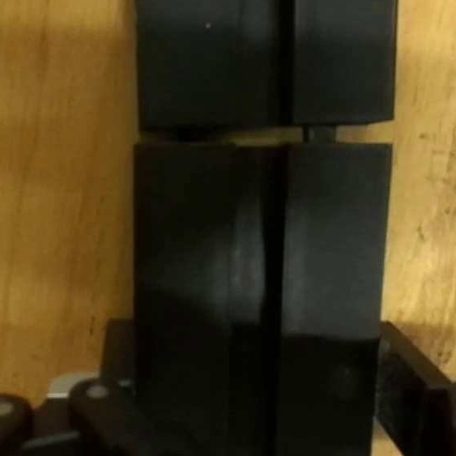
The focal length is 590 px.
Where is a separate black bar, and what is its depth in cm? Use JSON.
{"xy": [338, 175], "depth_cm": 13.5}
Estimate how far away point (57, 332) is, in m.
0.168
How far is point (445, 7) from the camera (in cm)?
15.8
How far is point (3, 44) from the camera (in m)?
0.156
